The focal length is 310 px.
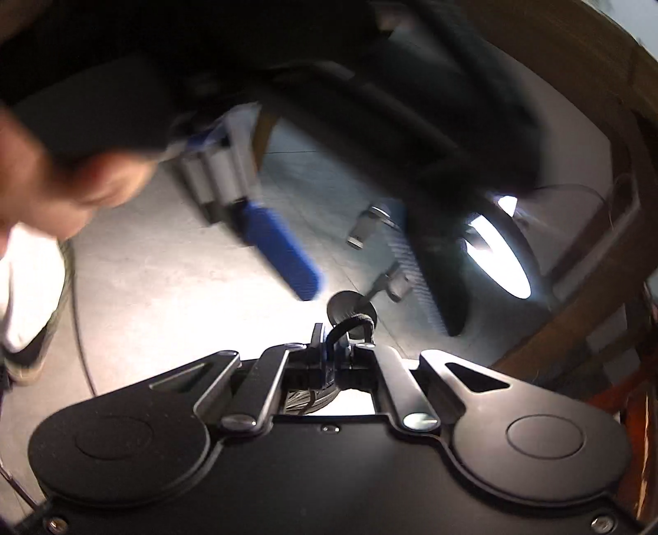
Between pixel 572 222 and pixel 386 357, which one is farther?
pixel 572 222

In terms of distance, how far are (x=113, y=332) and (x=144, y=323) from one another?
71 mm

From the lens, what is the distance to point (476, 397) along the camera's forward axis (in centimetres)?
6.1

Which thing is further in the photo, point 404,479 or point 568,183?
point 568,183

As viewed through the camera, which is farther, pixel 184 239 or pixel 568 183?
pixel 568 183

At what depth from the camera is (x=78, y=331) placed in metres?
0.432

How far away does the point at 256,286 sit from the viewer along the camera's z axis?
699 mm

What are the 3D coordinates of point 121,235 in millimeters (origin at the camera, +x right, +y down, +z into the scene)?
(-505, -68, 614)

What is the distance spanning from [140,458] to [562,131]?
1.310m

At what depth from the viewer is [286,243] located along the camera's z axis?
148 mm

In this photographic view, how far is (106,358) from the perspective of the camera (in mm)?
436

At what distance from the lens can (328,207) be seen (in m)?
0.930

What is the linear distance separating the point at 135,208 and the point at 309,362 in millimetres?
784

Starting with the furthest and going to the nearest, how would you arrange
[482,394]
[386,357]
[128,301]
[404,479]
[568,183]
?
1. [568,183]
2. [128,301]
3. [386,357]
4. [482,394]
5. [404,479]

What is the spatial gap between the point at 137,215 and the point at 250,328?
1.367 ft

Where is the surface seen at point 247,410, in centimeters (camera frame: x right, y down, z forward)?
(-1.8, 3.2, 6.1)

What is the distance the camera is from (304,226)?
33.14 inches

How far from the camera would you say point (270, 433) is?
5.5cm

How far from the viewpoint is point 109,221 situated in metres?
0.617

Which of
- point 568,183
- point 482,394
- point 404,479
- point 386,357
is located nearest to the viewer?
point 404,479

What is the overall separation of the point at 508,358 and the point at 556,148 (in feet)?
2.896

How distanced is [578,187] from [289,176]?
1.059 m

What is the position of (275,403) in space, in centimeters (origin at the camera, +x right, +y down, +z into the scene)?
(-1.3, 3.4, 6.8)
